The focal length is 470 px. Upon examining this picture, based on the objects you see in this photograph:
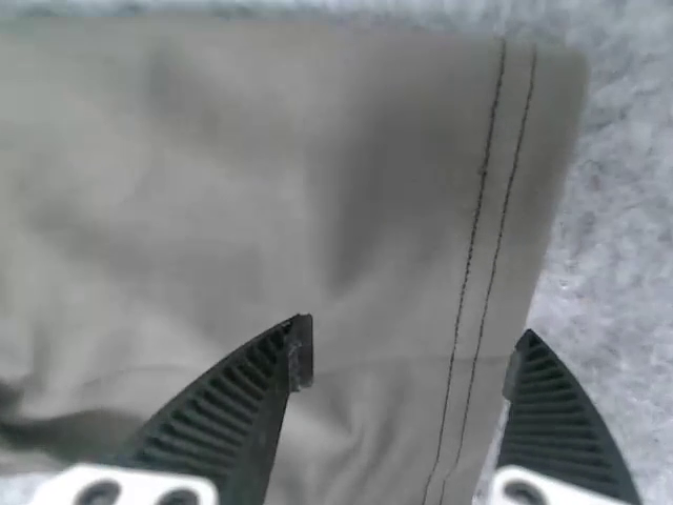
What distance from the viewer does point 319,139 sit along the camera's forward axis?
0.413 feet

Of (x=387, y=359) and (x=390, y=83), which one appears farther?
(x=387, y=359)

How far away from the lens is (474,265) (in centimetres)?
13.9

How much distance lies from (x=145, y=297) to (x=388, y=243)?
77 millimetres

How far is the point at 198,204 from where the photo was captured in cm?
13.5

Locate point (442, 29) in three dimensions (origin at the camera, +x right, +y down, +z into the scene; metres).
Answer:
(0.024, -0.056, 0.120)

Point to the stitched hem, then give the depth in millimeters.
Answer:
[494, 210], 132 millimeters

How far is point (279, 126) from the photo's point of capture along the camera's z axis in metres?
0.125

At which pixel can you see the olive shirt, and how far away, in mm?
[264, 189], 132 mm

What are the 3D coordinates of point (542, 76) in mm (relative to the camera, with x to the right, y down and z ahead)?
(49, -44, 118)

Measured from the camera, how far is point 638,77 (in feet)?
0.407

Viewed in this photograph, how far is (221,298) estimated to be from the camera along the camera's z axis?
146mm

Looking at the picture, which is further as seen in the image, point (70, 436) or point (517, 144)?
point (70, 436)

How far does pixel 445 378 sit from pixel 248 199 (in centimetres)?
8.5

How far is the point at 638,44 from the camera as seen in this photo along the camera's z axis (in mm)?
121

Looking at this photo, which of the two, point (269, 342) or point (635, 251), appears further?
point (635, 251)

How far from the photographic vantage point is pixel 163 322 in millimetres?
150

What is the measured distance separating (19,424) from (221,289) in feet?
0.301

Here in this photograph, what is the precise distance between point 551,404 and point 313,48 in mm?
97
